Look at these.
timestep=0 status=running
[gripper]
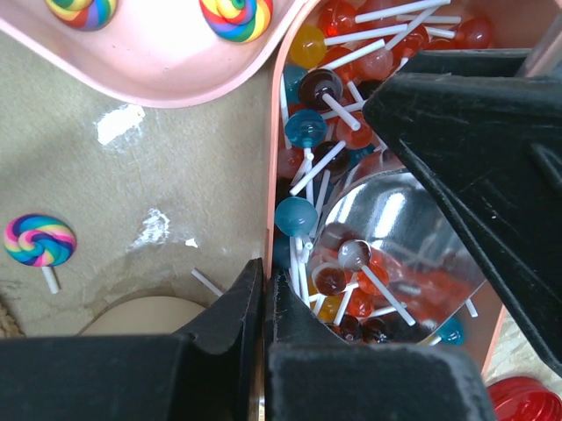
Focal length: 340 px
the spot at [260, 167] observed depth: 15 centimeters
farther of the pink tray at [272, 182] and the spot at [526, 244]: the pink tray at [272, 182]
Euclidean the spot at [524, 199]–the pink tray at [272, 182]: 7 centimeters
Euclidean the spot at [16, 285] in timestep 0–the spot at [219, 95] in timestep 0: 13 centimeters
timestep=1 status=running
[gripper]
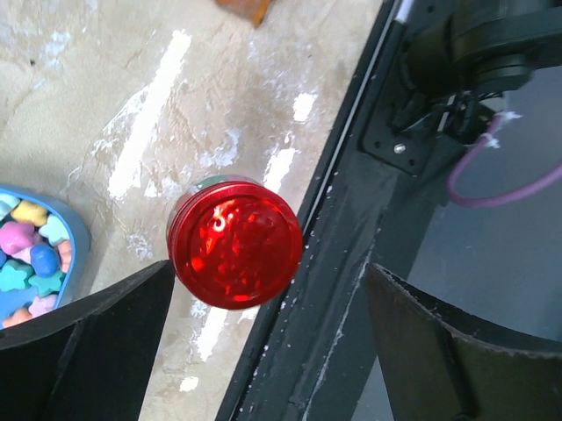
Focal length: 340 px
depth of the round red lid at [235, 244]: 16 centimeters
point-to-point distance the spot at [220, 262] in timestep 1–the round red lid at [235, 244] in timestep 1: 1 centimeter
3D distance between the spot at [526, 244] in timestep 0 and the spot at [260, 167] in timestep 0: 10 centimeters
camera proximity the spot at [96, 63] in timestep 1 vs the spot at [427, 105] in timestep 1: the spot at [96, 63] in timestep 1
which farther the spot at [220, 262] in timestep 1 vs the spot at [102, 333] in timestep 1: the spot at [220, 262] in timestep 1
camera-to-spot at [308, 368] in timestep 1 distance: 32 centimeters
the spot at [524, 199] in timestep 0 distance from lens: 7 centimeters
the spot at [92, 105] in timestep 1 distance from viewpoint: 26 centimeters
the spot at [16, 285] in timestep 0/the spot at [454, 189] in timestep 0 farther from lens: the spot at [16, 285] in timestep 0
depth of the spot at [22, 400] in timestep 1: 6 centimeters
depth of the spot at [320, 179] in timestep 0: 14 centimeters
